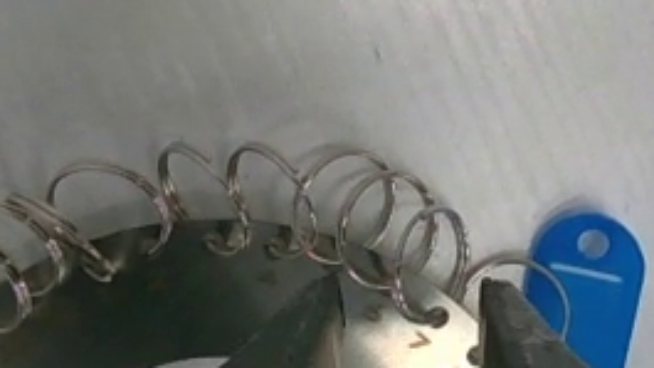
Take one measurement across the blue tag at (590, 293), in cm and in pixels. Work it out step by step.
Physical size ≈ 2.3 cm
Edges: (527, 280), (638, 304)
Size in the image = √((638 − 527)² + (304 − 280)²) = 114 px
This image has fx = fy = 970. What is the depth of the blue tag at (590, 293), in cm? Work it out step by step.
Depth = focal length × physical size ÷ size in the image = 970 × 2.3 ÷ 114 = 19.6 cm
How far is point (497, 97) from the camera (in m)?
0.184
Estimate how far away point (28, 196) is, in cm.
17.3
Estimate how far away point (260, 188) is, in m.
0.180
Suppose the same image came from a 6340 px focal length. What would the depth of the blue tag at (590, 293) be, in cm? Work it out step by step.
Depth = focal length × physical size ÷ size in the image = 6340 × 2.3 ÷ 114 = 127.9 cm
